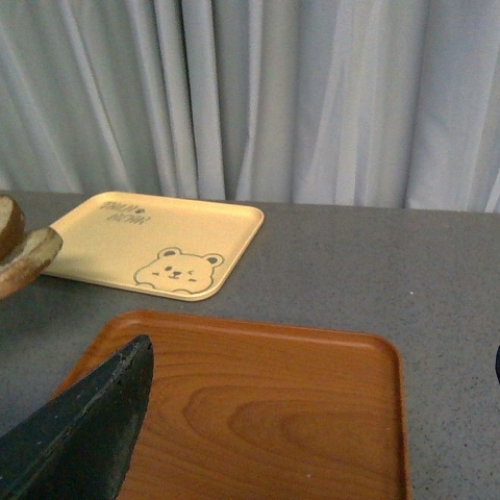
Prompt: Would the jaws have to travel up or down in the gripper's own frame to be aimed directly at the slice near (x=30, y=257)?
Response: Down.

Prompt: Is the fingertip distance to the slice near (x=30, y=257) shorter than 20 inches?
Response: Yep.

